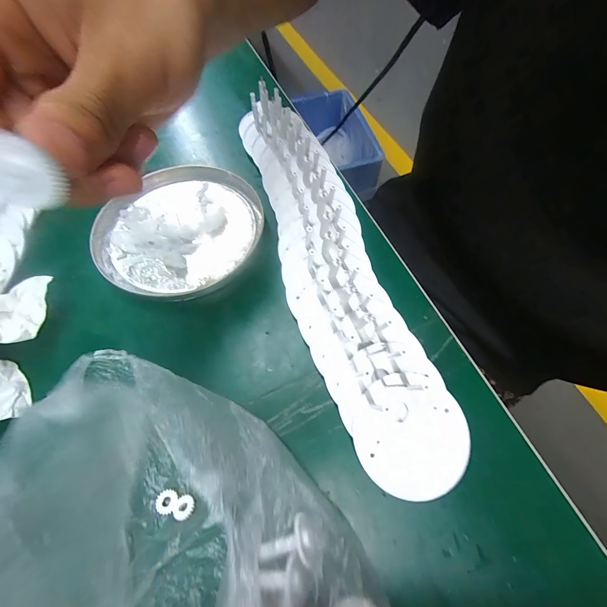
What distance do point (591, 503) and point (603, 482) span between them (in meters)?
0.033

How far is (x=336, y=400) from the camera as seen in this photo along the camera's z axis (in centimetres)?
16.8

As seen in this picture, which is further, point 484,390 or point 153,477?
point 484,390

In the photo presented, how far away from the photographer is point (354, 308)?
0.186 meters

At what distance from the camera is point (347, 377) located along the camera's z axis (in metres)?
0.172

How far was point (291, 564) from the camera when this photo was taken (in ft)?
0.428

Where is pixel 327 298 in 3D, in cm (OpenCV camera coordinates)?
(1.5, -0.3, 19.1)

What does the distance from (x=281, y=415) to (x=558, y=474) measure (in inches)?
16.04

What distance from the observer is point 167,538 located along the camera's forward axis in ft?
0.453

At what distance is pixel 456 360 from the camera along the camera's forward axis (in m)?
0.186

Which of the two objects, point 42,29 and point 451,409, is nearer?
point 42,29

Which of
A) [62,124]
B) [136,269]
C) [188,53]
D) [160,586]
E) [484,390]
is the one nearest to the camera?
[62,124]

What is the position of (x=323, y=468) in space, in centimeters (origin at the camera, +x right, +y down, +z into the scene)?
(1.1, 8.9, 15.9)

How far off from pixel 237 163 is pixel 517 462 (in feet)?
0.991

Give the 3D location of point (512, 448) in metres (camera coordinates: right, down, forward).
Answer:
(0.118, 0.082, 0.165)

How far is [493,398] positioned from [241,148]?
0.288 meters

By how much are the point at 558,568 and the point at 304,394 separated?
5.90 inches

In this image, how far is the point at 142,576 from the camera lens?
0.132 metres

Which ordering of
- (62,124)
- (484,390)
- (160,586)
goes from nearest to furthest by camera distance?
(62,124) → (160,586) → (484,390)

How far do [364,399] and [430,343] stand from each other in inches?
2.46

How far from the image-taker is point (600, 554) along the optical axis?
14.1cm

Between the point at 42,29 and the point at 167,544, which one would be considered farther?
the point at 167,544

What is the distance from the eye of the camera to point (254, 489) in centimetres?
13.6
